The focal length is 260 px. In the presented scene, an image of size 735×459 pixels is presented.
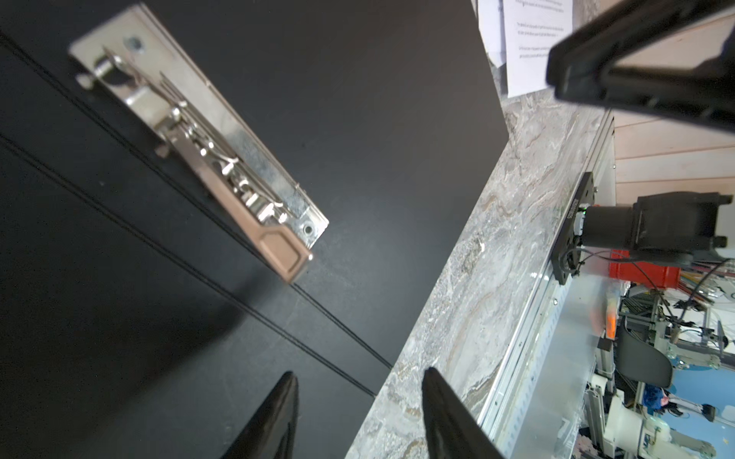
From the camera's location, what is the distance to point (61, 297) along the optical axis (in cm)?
8.0

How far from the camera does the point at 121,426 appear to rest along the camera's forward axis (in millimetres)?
92

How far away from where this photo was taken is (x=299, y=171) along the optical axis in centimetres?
12.5

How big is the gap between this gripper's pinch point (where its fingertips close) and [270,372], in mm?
54

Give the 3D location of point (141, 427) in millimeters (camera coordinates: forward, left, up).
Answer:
(96, 82, -67)

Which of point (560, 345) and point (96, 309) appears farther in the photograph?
point (560, 345)

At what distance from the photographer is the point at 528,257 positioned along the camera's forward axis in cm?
32.6

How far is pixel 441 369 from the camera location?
0.224 meters

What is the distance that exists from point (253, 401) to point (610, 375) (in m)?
0.999

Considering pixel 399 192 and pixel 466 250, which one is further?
pixel 466 250

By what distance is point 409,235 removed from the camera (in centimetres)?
17.8

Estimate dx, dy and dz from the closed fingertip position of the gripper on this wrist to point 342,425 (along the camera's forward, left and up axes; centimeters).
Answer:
(6.3, 1.0, -5.7)

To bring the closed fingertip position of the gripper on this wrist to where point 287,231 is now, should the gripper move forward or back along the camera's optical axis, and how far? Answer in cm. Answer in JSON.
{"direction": "back", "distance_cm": 2.6}

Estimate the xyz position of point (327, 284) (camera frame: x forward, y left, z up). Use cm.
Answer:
(14.0, 1.8, -2.4)

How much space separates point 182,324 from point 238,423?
2.08 inches

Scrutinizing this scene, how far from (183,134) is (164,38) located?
0.032 meters

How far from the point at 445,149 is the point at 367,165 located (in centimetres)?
8.0

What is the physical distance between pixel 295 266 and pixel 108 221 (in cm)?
7.1

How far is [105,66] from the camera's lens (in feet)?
0.266

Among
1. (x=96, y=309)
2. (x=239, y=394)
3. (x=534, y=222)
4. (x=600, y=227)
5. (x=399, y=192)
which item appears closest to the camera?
(x=96, y=309)

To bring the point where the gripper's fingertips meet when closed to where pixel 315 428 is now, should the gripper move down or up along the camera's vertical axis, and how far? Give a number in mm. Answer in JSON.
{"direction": "down", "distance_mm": 50}

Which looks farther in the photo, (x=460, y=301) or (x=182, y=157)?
(x=460, y=301)

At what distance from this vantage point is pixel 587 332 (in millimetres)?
582

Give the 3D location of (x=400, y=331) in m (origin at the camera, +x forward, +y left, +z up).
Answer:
(0.180, -0.028, -0.062)

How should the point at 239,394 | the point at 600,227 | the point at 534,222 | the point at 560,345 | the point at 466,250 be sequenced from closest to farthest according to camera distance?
the point at 239,394
the point at 466,250
the point at 534,222
the point at 600,227
the point at 560,345

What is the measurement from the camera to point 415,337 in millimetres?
197
